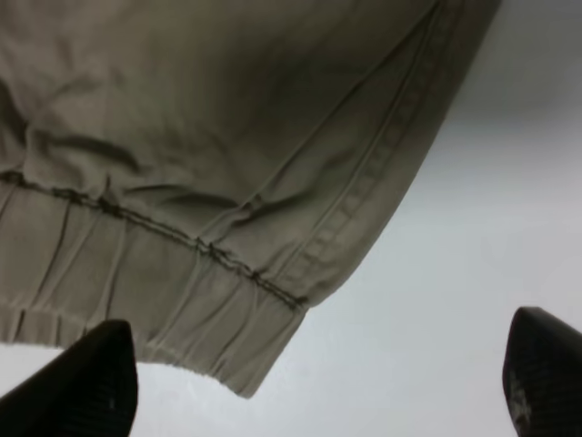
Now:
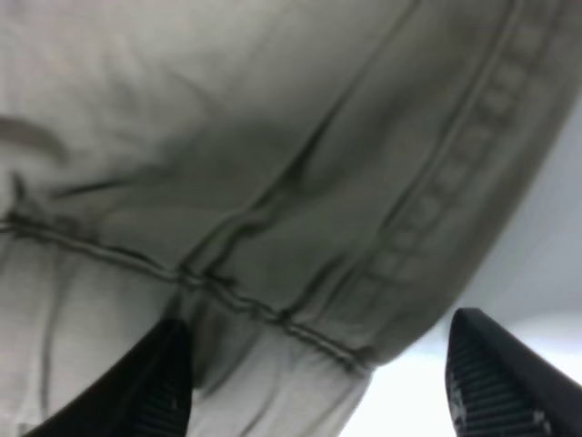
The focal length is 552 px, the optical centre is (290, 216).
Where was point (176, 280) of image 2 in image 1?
[195, 247]
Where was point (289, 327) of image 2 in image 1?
[258, 281]
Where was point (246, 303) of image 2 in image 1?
[235, 264]
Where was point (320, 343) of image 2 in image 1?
[276, 292]
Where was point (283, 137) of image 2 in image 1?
[264, 170]
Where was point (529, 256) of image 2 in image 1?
[396, 248]
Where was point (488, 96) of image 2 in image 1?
[378, 158]
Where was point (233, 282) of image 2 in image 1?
[227, 252]
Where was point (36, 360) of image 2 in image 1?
[108, 288]
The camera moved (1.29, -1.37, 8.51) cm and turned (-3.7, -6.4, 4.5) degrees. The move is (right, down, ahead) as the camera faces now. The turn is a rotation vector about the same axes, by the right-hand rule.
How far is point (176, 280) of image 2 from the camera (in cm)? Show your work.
Same point in image 1: (195, 247)
Lens distortion: small
Corrected for the turn = (195, 247) rotated by (3.7, 6.4, -4.5) degrees = (259, 216)
Shift in x = 259 - 176 = 83 px
Pixels from centre = 259 - 290 = -31 px
Depth = (focal length * move right - pixels from centre * move ahead) / shift = (552 * 1.29 - (-31) * 8.51) / 83 = (712.08 - (-263.81)) / 83 = 975.89 / 83 = 11.8 cm
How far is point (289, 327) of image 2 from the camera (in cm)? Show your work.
Same point in image 1: (258, 281)
Lens distortion: small
Corrected for the turn = (258, 281) rotated by (3.7, 6.4, -4.5) degrees = (323, 245)
Shift in y = 245 - 327 = -82 px
Pixels from centre = 245 - 216 = 29 px
Depth = (focal length * move down - pixels from centre * move ahead) / shift = (552 * (-1.37) - 29 * 8.51) / (-82) = (-756.24 - 246.79) / (-82) = -1003.03 / (-82) = 12.2 cm
